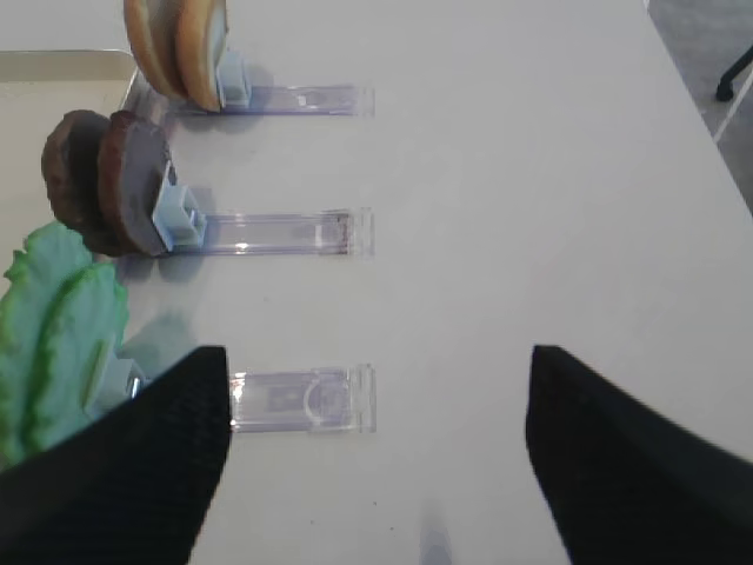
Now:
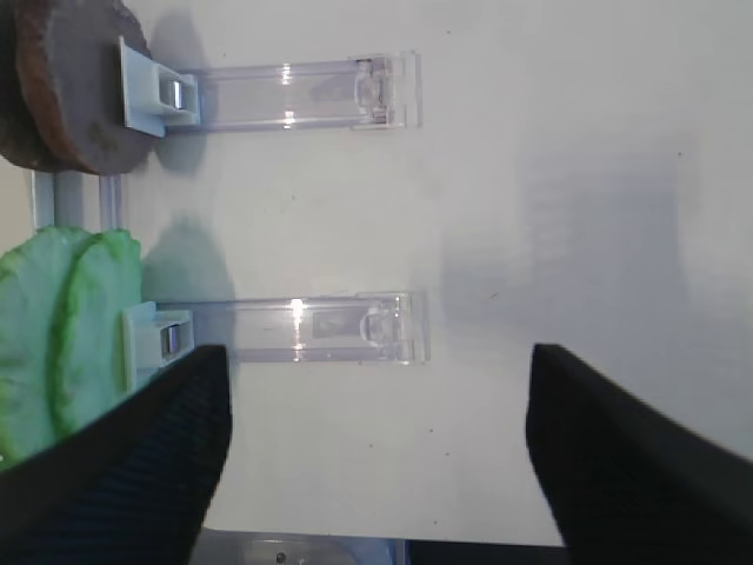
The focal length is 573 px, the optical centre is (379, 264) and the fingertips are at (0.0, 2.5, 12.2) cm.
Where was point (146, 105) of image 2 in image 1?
[171, 210]
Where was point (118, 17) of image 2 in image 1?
[165, 160]
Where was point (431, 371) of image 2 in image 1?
[377, 440]
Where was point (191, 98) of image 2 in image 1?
[200, 226]
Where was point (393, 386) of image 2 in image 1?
[338, 456]
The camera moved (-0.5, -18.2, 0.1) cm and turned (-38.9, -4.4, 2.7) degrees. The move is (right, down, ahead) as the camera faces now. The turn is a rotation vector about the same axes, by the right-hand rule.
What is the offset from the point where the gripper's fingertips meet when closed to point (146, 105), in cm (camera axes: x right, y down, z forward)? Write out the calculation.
Match in image 1: (171, 210)
Lens distortion: small
With the camera's turn undone = (171, 210) rotated by (38.9, 4.4, -2.7) degrees = (140, -269)
Shift in y = -269 - 105 = -374 px
Pixels from centre = -269 - 264 = -533 px
Depth = (focal length · move down - pixels from centre · move ahead) / shift = (573 · (-18.2) - (-533) · 0.1) / (-374) = (-10428.6 - (-53.3)) / (-374) = -10375.3 / (-374) = 27.7 cm
Right of the camera = (x - centre x) · depth / focal length = (146 - 379) · 27.7 / 573 = -11.3 cm
Down from the camera = (y - centre y) · depth / focal length = (105 - 264) · 27.7 / 573 = -7.7 cm
From the fingertips = (right, down, depth) - fingertips = (-11.3, -7.7, 27.7) - (0.0, 2.5, 12.2) = (-11.3, -10.2, 15.5) cm
Would the fingertips close on that exact spot? no
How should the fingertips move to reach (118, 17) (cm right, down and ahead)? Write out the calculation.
Match in image 1: (165, 160)
Lens distortion: small
With the camera's turn undone = (165, 160) rotated by (38.9, 4.4, -2.7) degrees = (108, -366)
Shift in y = -366 - 17 = -383 px
Pixels from centre = -366 - 264 = -630 px
Depth = (focal length · move down - pixels from centre · move ahead) / shift = (573 · (-18.2) - (-630) · 0.1) / (-383) = (-10428.6 - (-63)) / (-383) = -10365.6 / (-383) = 27.1 cm
Right of the camera ≈ -12.2 cm
Down from the camera ≈ -11.6 cm
From the fingertips = (right, down, depth) - fingertips = (-12.2, -11.6, 27.1) - (0.0, 2.5, 12.2) = (-12.2, -14.1, 14.9) cm
Would the fingertips close on that exact spot? no
